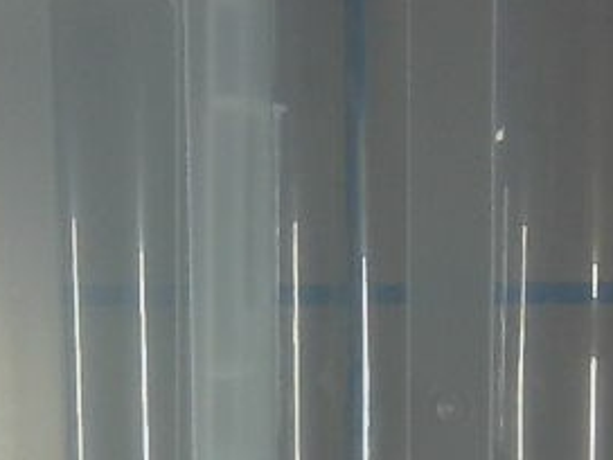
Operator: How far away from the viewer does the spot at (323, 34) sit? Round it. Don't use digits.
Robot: forty-seven centimetres
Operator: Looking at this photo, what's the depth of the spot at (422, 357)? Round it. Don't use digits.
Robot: forty-eight centimetres
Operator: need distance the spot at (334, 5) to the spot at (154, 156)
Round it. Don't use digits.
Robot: ten centimetres
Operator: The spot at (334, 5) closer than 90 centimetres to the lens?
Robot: yes
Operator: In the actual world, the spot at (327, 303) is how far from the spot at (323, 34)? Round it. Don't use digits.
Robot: twelve centimetres
